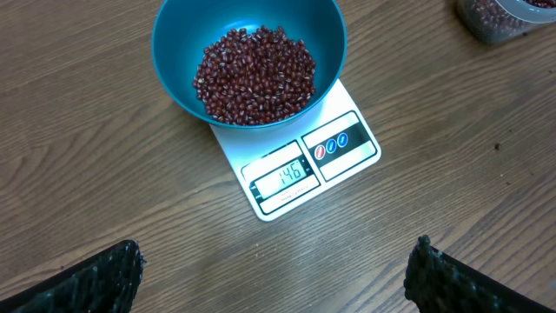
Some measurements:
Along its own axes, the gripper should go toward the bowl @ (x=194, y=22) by 84 mm to the left and 70 mm up.
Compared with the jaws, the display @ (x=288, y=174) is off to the right.
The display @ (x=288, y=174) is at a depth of 299 mm.
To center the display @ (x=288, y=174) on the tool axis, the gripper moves 11 mm to the right and 76 mm down.
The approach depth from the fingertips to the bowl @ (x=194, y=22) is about 241 mm.
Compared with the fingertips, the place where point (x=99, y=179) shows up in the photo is higher.
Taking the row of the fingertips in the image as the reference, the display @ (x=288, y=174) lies above it.
